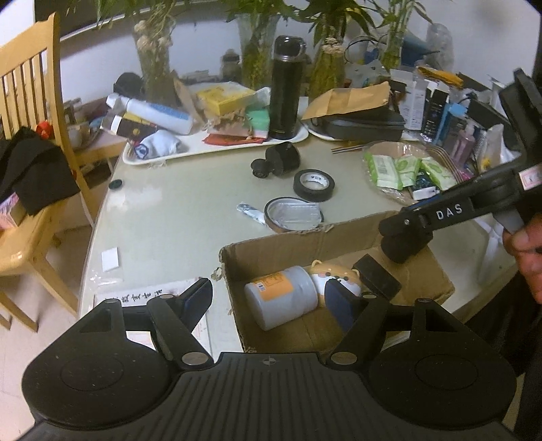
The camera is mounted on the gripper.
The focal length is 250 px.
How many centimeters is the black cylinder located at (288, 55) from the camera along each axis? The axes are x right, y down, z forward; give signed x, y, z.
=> (3.9, -33.6, 41.5)
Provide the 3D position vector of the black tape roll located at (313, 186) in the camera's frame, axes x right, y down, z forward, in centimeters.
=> (8.1, -7.3, 45.1)
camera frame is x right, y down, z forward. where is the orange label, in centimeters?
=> (0.6, 5.9, 24.3)
